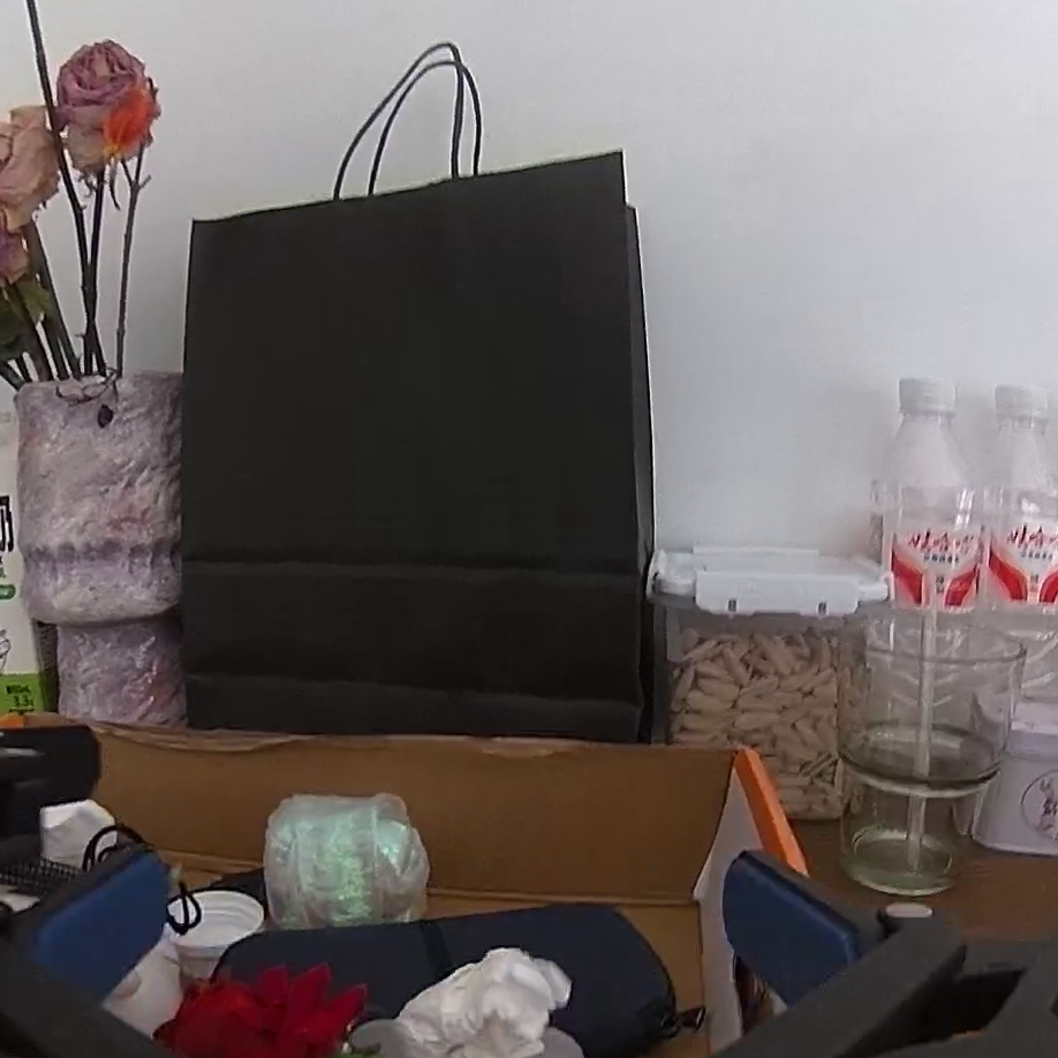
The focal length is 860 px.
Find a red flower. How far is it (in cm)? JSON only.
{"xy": [261, 1024], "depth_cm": 18.1}
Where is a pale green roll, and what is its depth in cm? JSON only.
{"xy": [346, 859], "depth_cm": 28.9}
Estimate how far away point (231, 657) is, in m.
0.47
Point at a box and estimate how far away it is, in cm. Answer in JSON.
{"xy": [447, 799], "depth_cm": 34.1}
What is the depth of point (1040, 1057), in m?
0.05
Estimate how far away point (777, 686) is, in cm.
39.0
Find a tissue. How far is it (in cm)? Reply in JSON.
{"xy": [485, 1009], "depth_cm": 17.9}
